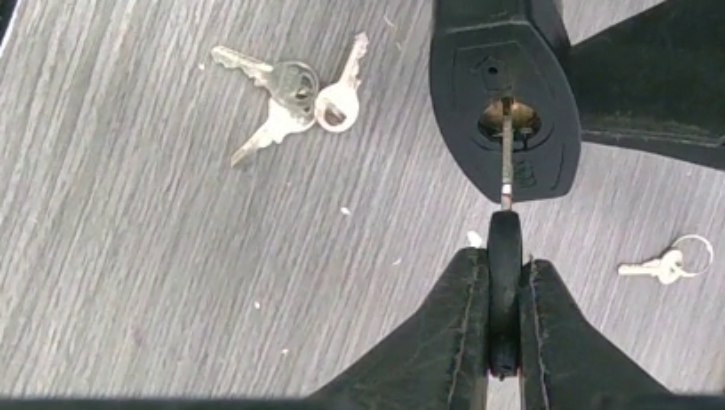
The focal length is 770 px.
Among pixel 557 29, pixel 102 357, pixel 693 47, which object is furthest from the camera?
pixel 102 357

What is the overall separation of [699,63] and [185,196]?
190 millimetres

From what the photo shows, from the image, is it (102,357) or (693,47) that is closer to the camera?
(693,47)

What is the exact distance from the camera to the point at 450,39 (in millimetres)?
143

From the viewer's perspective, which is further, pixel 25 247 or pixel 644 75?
pixel 25 247

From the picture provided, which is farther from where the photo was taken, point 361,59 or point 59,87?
point 361,59

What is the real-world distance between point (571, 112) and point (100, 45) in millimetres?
181

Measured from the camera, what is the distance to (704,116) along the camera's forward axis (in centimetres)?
17.1

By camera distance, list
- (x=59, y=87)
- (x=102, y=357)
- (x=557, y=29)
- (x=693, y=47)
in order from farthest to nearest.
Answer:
1. (x=102, y=357)
2. (x=59, y=87)
3. (x=693, y=47)
4. (x=557, y=29)

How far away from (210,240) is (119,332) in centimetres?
4.4

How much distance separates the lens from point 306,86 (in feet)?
0.99

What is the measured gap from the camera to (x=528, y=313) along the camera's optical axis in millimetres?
108

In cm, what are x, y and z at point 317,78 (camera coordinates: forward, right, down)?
(30.2, -1.6, -4.8)

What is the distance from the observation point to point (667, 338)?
0.40m

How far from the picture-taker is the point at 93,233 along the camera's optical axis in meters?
0.29

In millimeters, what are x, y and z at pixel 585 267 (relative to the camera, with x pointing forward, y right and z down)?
(371, 111, 31)

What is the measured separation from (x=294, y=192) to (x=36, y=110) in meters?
0.09

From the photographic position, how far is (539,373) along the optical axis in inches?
3.38

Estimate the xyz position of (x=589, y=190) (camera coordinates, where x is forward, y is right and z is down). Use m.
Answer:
(0.362, 0.111, -0.007)

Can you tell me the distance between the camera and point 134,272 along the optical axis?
296 mm

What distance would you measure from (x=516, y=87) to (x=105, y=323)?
7.87 inches

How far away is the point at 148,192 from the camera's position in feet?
0.96

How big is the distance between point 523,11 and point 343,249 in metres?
0.20
